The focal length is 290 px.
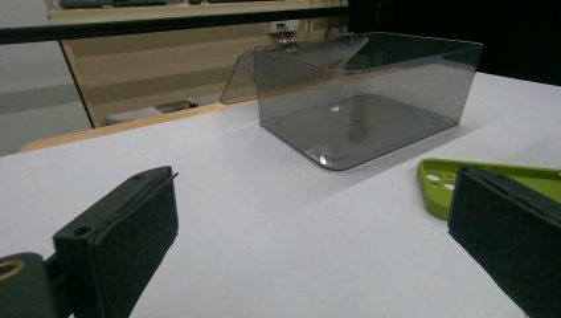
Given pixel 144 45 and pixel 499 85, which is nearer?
pixel 499 85

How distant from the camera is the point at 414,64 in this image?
0.880ft

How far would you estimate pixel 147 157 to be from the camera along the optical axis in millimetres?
320

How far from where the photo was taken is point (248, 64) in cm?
38.6

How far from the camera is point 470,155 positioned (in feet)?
0.99

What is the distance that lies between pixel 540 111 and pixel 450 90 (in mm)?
196

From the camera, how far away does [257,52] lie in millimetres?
332

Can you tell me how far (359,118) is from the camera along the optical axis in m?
0.26

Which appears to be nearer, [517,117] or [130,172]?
[130,172]

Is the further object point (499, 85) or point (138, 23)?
point (138, 23)

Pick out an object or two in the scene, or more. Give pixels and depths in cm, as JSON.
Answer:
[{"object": "case", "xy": [438, 180], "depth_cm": 25.7}, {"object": "box", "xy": [363, 100], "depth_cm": 25.3}]

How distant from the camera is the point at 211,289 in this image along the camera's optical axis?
17.2 centimetres

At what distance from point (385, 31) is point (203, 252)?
5.411 feet

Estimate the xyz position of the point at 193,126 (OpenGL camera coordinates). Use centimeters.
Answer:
(-11.8, 4.3, -39.2)

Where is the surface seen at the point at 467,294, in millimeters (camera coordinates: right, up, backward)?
(108, -79, -164)

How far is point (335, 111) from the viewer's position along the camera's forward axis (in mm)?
249

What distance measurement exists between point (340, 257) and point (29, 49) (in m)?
1.36

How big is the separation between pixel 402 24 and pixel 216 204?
65.54 inches
